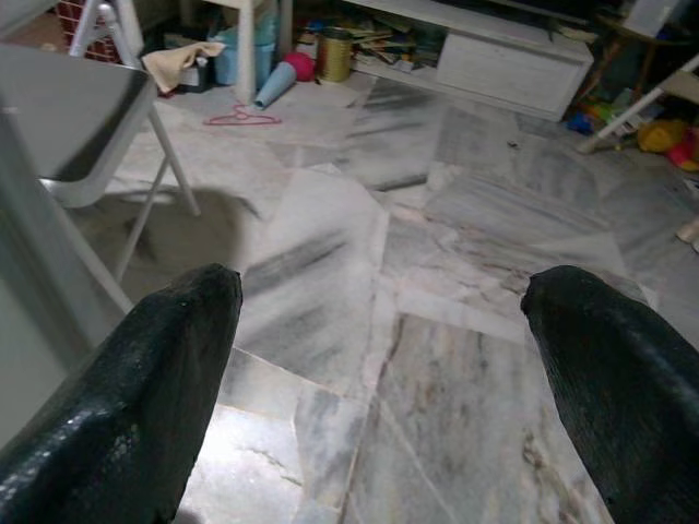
> How far is it from pixel 466,373 over to pixel 487,435 in cm? Digits only.
13.2
> Please determine how far apart pixel 340,284 and pixel 390,502 are. (in cm) Digits only.
48.1
> How much more distant than pixel 513,504 is pixel 340,284 in cm? Digits only.
27.4
